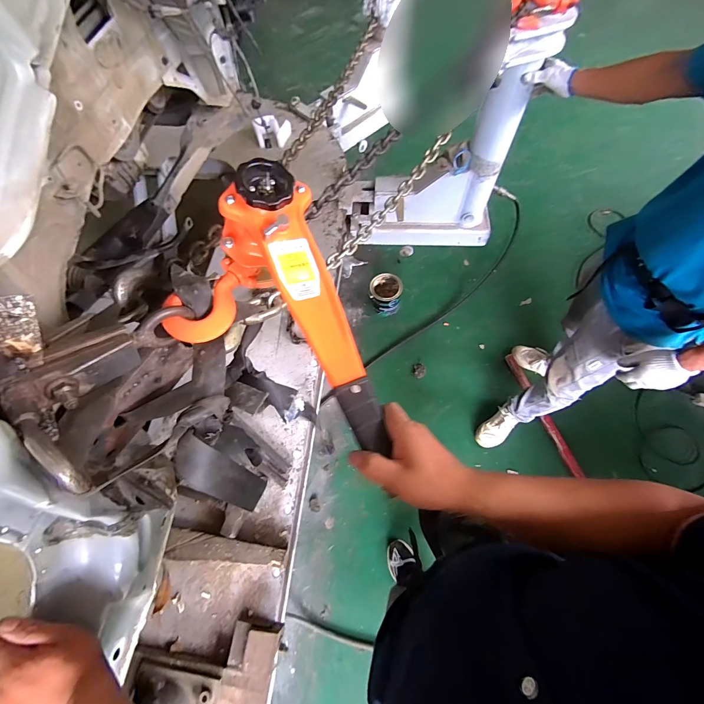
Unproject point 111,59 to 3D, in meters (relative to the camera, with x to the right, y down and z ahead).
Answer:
(-0.499, -0.607, 0.695)

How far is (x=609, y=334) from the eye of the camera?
90.6 centimetres

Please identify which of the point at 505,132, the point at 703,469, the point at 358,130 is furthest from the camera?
the point at 358,130

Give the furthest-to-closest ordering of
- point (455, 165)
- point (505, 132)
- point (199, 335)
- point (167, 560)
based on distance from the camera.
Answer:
point (455, 165) → point (505, 132) → point (167, 560) → point (199, 335)

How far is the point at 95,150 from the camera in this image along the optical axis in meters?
0.679

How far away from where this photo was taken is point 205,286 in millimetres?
477

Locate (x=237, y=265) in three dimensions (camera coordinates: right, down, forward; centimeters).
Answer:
(-16.7, -12.6, 48.7)

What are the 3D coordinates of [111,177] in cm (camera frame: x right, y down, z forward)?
(-64.0, -46.4, 89.2)

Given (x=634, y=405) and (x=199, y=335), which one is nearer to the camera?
(x=199, y=335)

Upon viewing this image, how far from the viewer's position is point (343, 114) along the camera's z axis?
1728mm

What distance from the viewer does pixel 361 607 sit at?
125.3cm

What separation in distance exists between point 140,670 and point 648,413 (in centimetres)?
194.1

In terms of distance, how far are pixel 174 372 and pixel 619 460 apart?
1.681m

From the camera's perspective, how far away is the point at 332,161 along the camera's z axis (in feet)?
4.963

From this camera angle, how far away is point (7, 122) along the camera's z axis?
0.289 m

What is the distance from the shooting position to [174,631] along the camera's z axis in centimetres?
82.7

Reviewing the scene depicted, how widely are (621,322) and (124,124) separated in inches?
50.58

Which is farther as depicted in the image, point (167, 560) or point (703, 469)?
point (703, 469)

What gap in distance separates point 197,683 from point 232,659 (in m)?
0.076

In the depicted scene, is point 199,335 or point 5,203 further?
point 199,335

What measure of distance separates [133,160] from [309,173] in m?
0.726

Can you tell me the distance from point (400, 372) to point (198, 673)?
120.5cm

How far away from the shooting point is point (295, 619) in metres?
1.236
